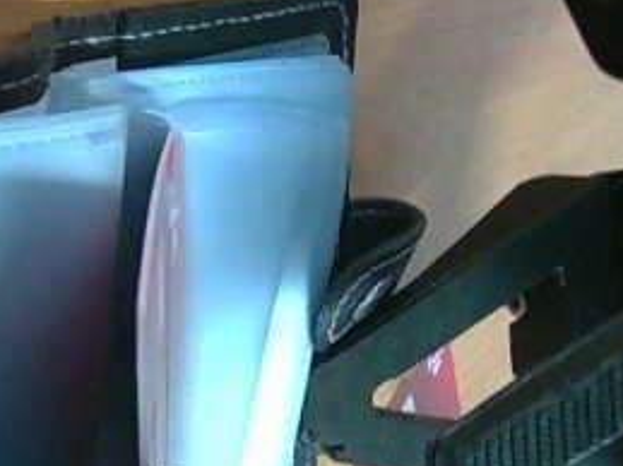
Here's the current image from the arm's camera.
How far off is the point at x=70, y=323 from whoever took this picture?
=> About 0.102m
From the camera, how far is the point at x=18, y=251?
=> About 0.092m
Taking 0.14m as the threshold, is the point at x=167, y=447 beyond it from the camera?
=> Nope
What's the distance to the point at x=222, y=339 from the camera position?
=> About 0.128m
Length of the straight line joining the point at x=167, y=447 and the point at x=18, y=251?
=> About 0.034m
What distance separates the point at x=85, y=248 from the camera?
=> About 0.101m
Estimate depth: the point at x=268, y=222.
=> About 0.132m
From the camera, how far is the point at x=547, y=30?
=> About 0.271m
